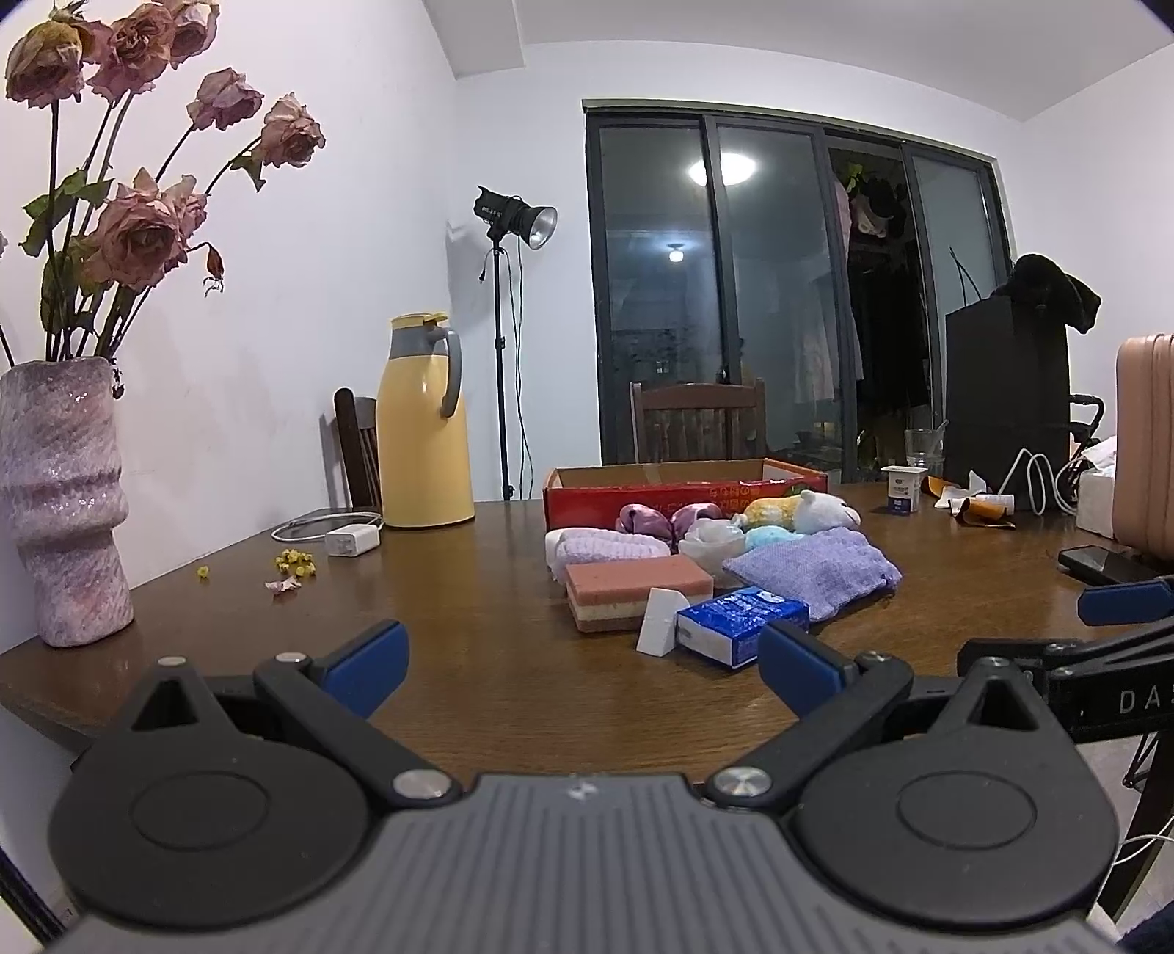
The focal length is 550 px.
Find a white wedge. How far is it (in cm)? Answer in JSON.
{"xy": [659, 621], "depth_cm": 34.6}
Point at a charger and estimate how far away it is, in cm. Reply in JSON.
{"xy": [353, 542], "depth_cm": 61.1}
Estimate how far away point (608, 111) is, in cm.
214.7
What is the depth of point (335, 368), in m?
1.11
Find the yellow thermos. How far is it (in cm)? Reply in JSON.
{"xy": [426, 426], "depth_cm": 74.7}
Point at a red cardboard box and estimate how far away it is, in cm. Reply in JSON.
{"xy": [683, 492], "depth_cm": 59.4}
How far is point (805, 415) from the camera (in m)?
2.41
